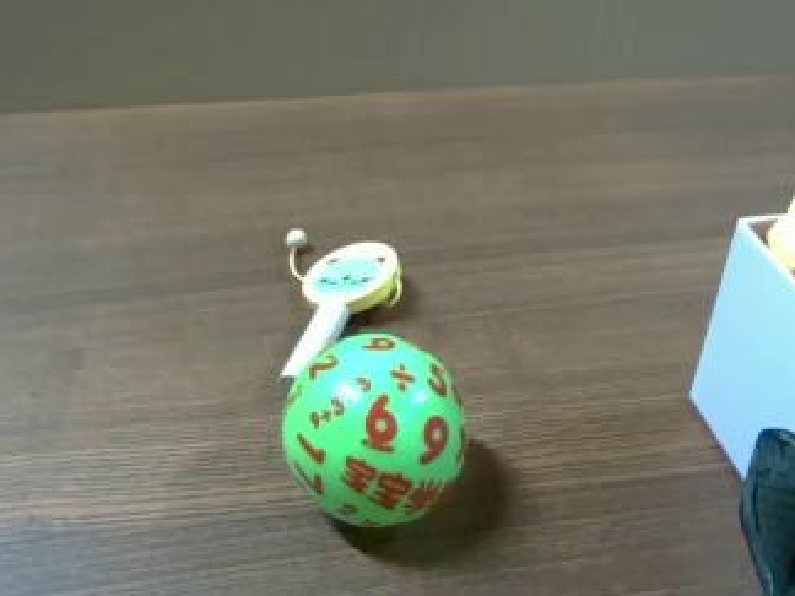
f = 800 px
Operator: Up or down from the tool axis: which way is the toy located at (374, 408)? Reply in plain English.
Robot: It's down in the gripper's frame.
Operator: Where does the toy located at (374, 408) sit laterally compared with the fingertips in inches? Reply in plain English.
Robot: 0.1 inches right, more or less.
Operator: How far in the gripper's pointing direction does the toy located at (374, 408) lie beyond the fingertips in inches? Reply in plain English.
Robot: Close to 5.1 inches.
